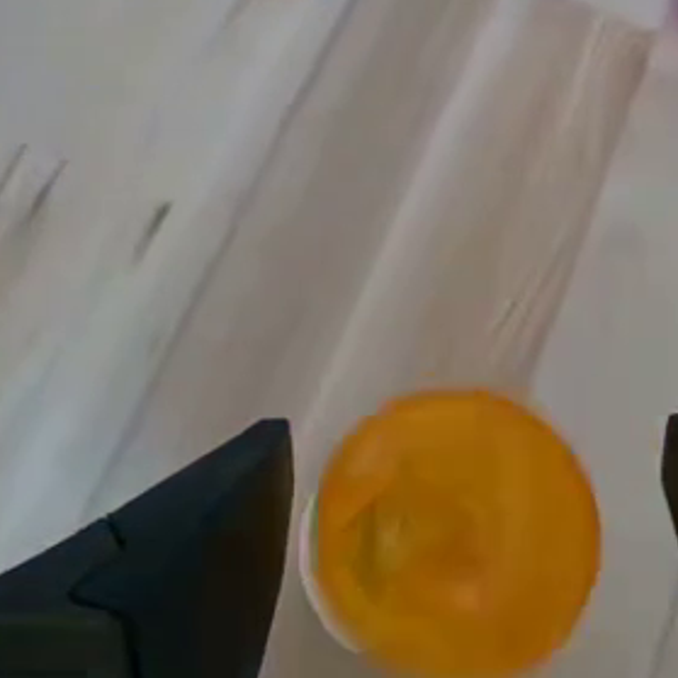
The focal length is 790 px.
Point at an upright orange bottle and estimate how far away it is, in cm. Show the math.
Location: (453, 533)
Edge pixels: (312, 538), (599, 538)
Apparent size = 599 - 312 = 287 px
Actual size ≈ 4.1 cm
Distance from the camera = focal length · actual size / apparent size = 790 · 4.1 / 287 = 11.3 cm
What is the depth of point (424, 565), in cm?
10.7
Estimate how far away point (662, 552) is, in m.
0.170
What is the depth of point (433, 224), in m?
0.189
